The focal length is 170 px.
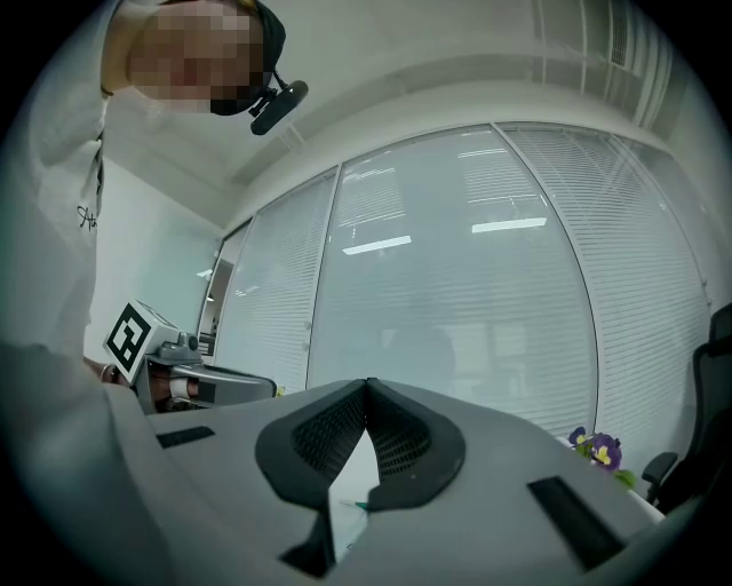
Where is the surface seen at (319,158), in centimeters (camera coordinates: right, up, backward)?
(-44.1, 123.8, -130.4)

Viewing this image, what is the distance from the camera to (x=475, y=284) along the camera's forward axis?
20.60 inches

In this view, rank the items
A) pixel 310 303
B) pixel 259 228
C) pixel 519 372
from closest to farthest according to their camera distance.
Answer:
pixel 519 372
pixel 310 303
pixel 259 228

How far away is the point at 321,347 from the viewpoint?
702 millimetres

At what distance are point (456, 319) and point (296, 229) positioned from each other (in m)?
1.073

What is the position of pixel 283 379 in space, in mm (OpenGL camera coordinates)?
(-406, -406, -729)

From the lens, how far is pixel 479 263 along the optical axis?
53.3 centimetres

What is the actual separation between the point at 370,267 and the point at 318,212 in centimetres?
60.5

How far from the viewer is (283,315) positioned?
860 millimetres

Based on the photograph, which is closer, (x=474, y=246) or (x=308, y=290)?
(x=474, y=246)

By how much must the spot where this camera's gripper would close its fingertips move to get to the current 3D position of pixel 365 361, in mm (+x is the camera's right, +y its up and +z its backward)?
(-3, -191, -502)

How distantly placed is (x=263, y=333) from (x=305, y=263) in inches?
18.47

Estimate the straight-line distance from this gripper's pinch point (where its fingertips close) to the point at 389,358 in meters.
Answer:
0.505

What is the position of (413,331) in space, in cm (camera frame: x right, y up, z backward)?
(15.4, -12.5, -57.0)

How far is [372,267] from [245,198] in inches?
97.41

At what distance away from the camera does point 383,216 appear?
2.551 feet

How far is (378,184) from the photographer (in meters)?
0.873

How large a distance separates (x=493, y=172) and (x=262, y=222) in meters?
1.752

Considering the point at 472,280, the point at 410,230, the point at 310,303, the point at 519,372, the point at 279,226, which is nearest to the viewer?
the point at 519,372

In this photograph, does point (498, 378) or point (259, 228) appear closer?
point (498, 378)

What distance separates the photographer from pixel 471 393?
433mm

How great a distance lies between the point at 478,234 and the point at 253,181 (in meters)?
3.095

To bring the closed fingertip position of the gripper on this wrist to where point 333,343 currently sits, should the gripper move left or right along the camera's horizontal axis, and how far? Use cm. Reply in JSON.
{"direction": "left", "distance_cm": 13.5}

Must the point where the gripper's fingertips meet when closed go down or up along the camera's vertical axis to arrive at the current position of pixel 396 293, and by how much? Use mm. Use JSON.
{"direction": "up", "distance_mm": 56}

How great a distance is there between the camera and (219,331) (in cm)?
116.5

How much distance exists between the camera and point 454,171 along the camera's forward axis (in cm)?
68.6

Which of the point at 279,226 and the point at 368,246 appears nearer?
the point at 368,246
